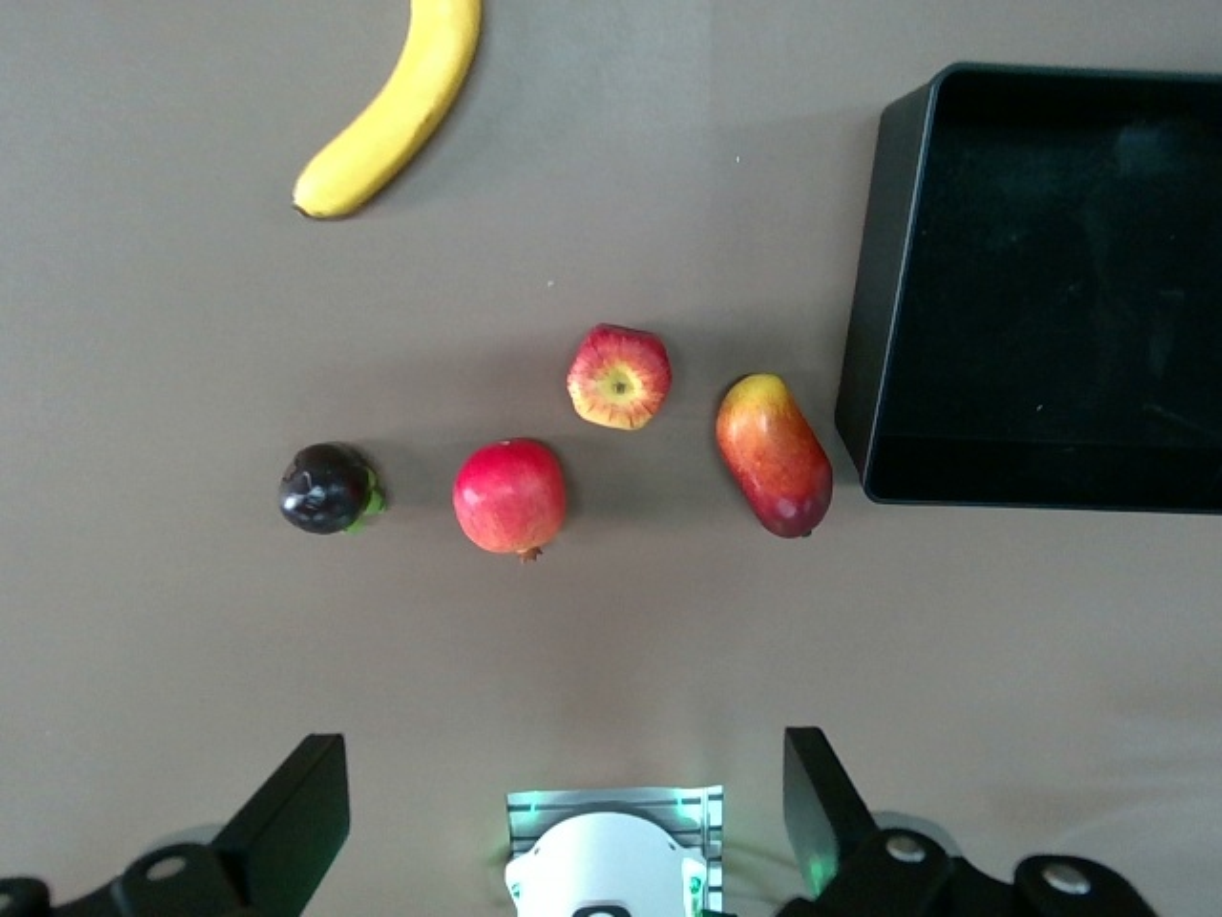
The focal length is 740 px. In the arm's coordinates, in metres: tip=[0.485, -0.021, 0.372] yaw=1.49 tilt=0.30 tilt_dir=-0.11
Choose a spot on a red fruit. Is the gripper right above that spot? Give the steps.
Red fruit: at (510, 482)
Where the gripper would land: (602, 372)
Gap right in the picture ≈ -0.062 m
Gap up in the picture ≈ -0.071 m
Picture right, in the arm's axes = (cos(yaw), sin(yaw)) = (cos(1.49), sin(1.49)) = (0.081, 0.997)
Picture up, in the arm's axes = (-sin(yaw), cos(yaw)) = (-0.997, 0.081)
Move = gap right * picture right + gap up * picture up = -0.062 * (0.081, 0.997) + (-0.071) * (-0.997, 0.081) = (0.066, -0.068) m
New position = tip + move = (0.485, -0.021) + (0.066, -0.068) = (0.551, -0.089) m
Distance to move = sqrt(0.066^2 + (-0.068)^2) = 0.095 m
Lined up (within 0.02 m)? 0.095 >= 0.02, so no
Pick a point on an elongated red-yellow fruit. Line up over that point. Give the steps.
Elongated red-yellow fruit: at (770, 447)
Where the gripper would land: (602, 372)
Gap right in the picture ≈ 0.108 m
Gap up in the picture ≈ -0.055 m
Picture right, in the arm's axes = (cos(yaw), sin(yaw)) = (cos(1.49), sin(1.49)) = (0.081, 0.997)
Picture up, in the arm's axes = (-sin(yaw), cos(yaw)) = (-0.997, 0.081)
Move = gap right * picture right + gap up * picture up = 0.108 * (0.081, 0.997) + (-0.055) * (-0.997, 0.081) = (0.064, 0.103) m
New position = tip + move = (0.485, -0.021) + (0.064, 0.103) = (0.549, 0.082) m
Distance to move = sqrt(0.064^2 + 0.103^2) = 0.121 m
Lined up to begin with (within 0.02 m)? 0.121 >= 0.02, so no
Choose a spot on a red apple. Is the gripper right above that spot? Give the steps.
Red apple: at (621, 363)
Where the gripper would land: (602, 372)
Gap right in the picture ≈ 0.012 m
Gap up in the picture ≈ 0.005 m
Picture right, in the arm's axes = (cos(yaw), sin(yaw)) = (cos(1.49), sin(1.49)) = (0.081, 0.997)
Picture up, in the arm's axes = (-sin(yaw), cos(yaw)) = (-0.997, 0.081)
Move = gap right * picture right + gap up * picture up = 0.012 * (0.081, 0.997) + 0.005 * (-0.997, 0.081) = (-0.004, 0.012) m
New position = tip + move = (0.485, -0.021) + (-0.004, 0.012) = (0.481, -0.009) m
Distance to move = sqrt((-0.004)^2 + 0.012^2) = 0.013 m
Lined up (within 0.02 m)? 0.013 < 0.02, so yes
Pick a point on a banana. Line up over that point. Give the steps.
Banana: at (367, 153)
Where the gripper would land: (602, 372)
Gap right in the picture ≈ -0.136 m
Gap up in the picture ≈ 0.129 m
Picture right, in the arm's axes = (cos(yaw), sin(yaw)) = (cos(1.49), sin(1.49)) = (0.081, 0.997)
Picture up, in the arm's axes = (-sin(yaw), cos(yaw)) = (-0.997, 0.081)
Move = gap right * picture right + gap up * picture up = -0.136 * (0.081, 0.997) + 0.129 * (-0.997, 0.081) = (-0.140, -0.125) m
New position = tip + move = (0.485, -0.021) + (-0.140, -0.125) = (0.345, -0.146) m
Distance to move = sqrt((-0.140)^2 + (-0.125)^2) = 0.188 m
Lined up to begin with (within 0.02 m)? 0.188 >= 0.02, so no
